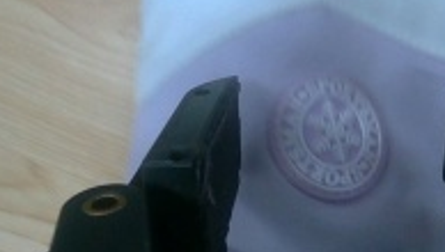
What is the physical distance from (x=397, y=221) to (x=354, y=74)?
0.104 ft

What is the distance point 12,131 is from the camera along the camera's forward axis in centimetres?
17.0

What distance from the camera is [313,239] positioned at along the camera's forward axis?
0.103m

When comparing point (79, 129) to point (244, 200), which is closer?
point (244, 200)

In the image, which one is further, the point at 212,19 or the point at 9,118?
the point at 9,118

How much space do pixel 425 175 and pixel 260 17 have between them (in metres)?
0.050

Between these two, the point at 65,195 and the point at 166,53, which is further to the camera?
the point at 65,195

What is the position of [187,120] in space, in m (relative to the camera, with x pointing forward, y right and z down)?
(0.085, -0.006, -0.001)

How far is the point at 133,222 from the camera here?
67mm

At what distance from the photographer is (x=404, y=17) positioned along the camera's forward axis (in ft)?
0.404

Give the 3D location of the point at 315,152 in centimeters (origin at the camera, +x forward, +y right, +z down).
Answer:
(10.2, 1.9, 0.5)

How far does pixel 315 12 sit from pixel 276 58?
0.71 inches

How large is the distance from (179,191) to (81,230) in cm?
1.4

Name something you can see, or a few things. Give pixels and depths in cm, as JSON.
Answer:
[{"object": "round embossed badge", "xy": [326, 133], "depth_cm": 10.2}]

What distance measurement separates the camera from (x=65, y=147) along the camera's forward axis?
6.48 inches

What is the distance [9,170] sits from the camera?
6.51 inches

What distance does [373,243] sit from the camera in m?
0.101

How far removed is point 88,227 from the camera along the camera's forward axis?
6.6 centimetres
